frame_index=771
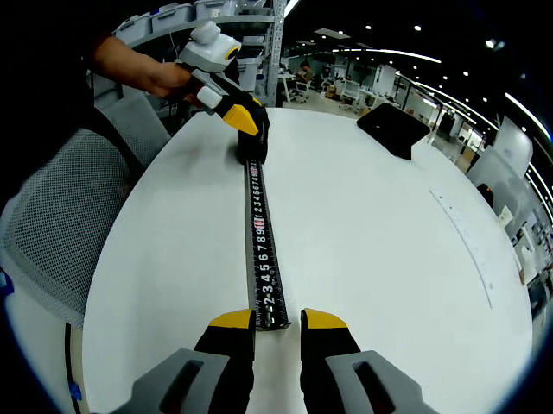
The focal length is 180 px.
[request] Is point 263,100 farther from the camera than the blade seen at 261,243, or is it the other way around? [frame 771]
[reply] Point 263,100
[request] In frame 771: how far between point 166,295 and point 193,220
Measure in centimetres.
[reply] 8.7 centimetres
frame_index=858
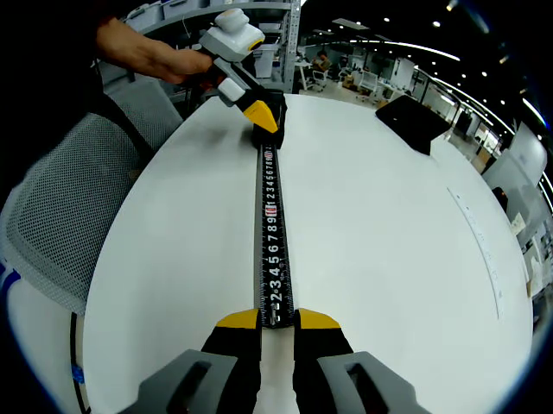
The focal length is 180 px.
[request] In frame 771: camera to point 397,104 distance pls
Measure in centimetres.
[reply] 339.2 centimetres
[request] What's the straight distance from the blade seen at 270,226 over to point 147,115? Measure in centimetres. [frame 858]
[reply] 31.4 centimetres
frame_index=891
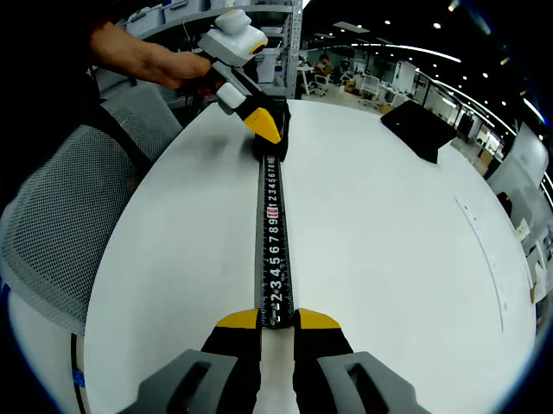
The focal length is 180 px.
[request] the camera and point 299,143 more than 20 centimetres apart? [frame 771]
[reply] Yes
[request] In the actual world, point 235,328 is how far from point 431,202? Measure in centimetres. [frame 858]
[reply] 31.7 centimetres
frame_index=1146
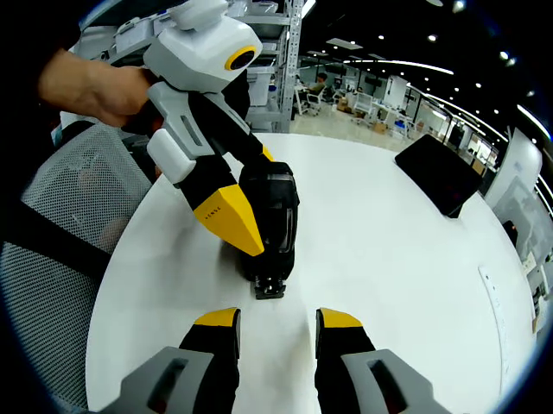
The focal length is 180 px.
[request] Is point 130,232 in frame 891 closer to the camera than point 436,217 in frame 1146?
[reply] Yes
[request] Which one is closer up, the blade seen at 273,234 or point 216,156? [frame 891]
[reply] The blade seen at 273,234
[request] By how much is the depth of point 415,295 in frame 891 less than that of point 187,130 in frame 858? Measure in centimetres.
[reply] 15.8 centimetres
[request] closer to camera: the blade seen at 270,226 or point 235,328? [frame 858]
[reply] Point 235,328
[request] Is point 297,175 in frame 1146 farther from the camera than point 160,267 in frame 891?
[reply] Yes
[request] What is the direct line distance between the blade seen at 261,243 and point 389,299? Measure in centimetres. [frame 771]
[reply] 14.1 centimetres
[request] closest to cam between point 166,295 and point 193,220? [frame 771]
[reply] Point 166,295
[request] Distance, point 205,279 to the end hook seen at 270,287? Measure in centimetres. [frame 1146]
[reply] 6.2 centimetres
